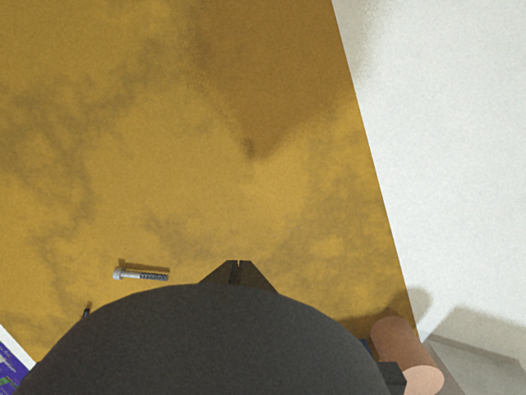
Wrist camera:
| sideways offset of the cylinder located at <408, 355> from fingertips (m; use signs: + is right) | 0.11 |
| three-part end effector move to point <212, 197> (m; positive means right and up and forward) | [-0.02, 0.02, 0.06] |
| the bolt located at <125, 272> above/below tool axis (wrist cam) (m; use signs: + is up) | -0.04 |
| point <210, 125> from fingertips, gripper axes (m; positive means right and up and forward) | [-0.02, 0.06, 0.06] |
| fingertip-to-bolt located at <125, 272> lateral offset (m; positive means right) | -0.09 |
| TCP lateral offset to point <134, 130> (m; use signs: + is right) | -0.07 |
